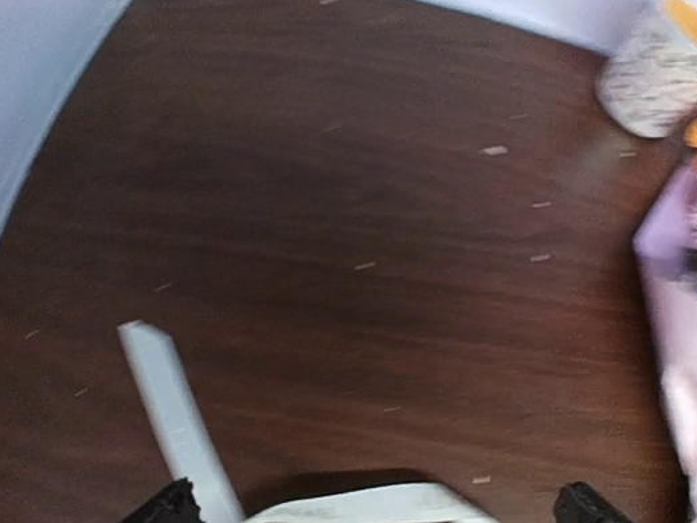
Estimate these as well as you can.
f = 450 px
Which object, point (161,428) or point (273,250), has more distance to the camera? Point (273,250)
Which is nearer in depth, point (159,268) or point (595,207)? Point (159,268)
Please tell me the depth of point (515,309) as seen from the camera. 286mm
